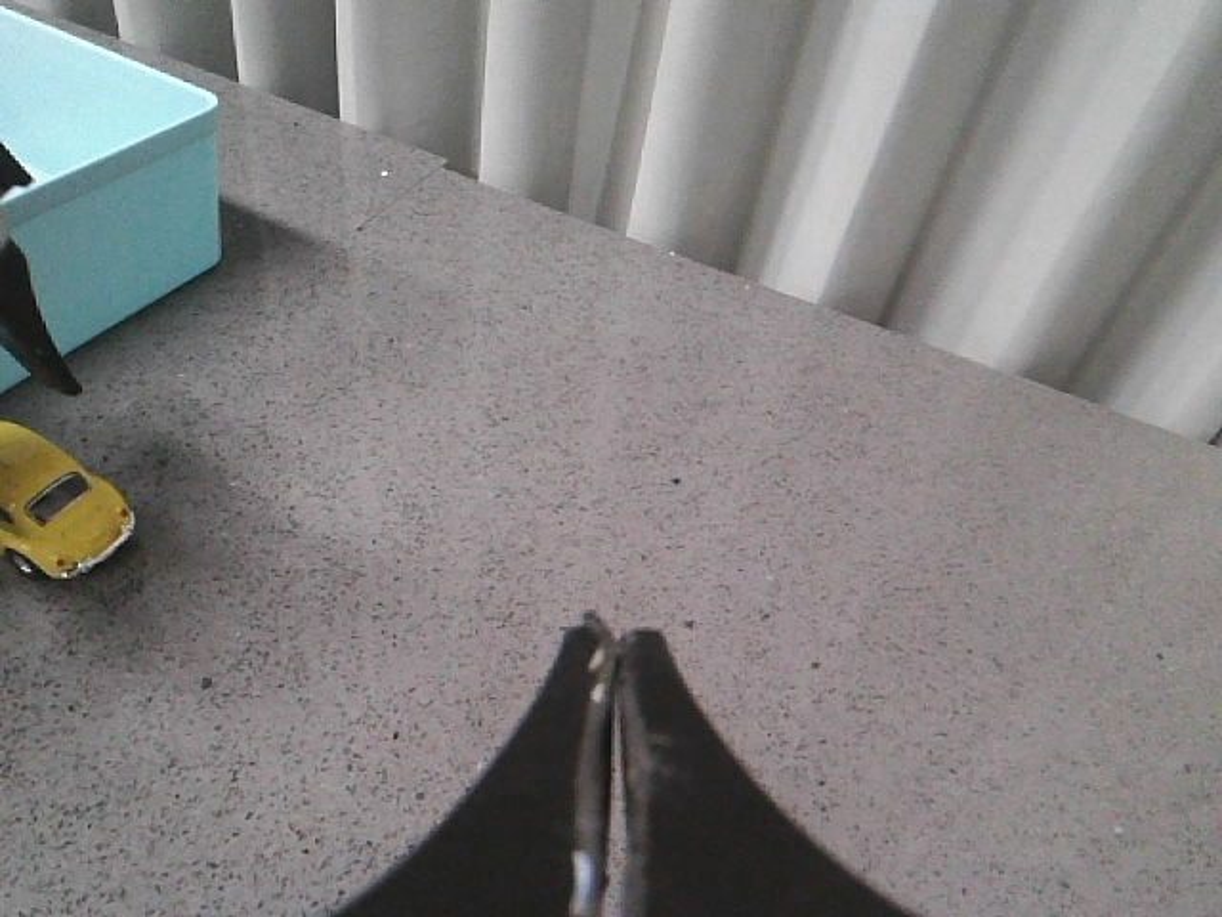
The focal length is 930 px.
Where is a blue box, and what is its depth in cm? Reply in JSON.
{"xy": [117, 220], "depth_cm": 47.7}
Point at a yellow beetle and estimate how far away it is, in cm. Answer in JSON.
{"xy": [65, 516], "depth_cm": 38.4}
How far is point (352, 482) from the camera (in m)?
0.46
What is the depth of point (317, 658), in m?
0.39
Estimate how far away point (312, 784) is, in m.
0.35
